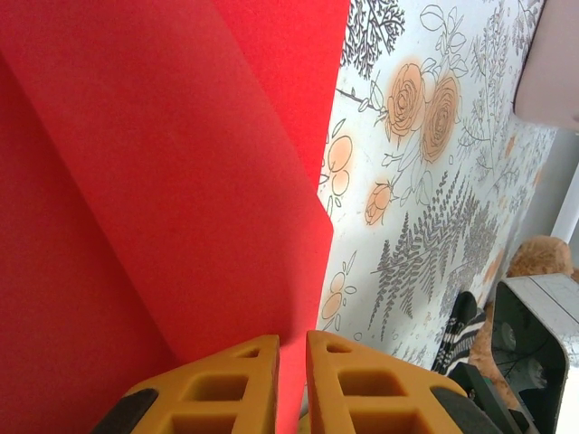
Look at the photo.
more remote of the surface at x=346, y=104 and the surface at x=213, y=100 ... The surface at x=346, y=104
farther from viewpoint the surface at x=441, y=128 vs the surface at x=64, y=392 ... The surface at x=441, y=128
distance from camera to the surface at x=206, y=391 ... 72 millimeters
point-to-point distance the surface at x=206, y=391–the surface at x=64, y=392 ... 25 millimeters
camera depth of the surface at x=281, y=202 ... 80 millimeters
the surface at x=174, y=388 z distance from camera ... 65 millimeters
the surface at x=281, y=202 / the surface at x=213, y=100 distance ... 27 millimeters
